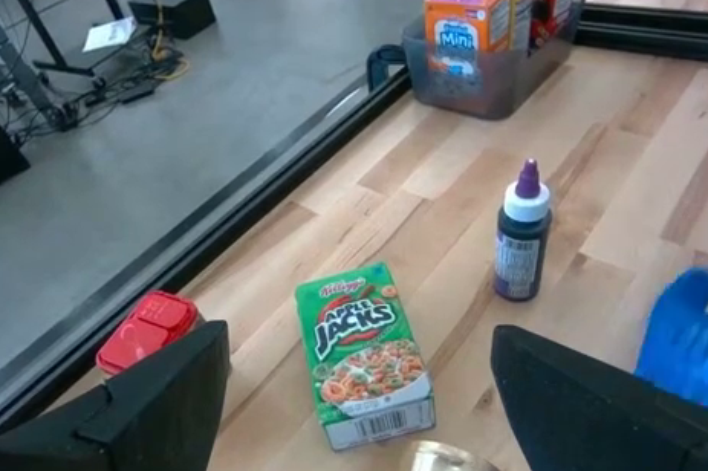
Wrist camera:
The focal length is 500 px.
Question: Need to know how long the green carton is before moving on. In cm, please. No need to be exact.
Answer: 12 cm

Question: For a 4 cm opening, is the green carton narrow enough? Return a boolean.
Answer: False

Question: Can you estimate how wide the small dark bottle actually is? In cm, please. No need to be exact.
Answer: 3 cm

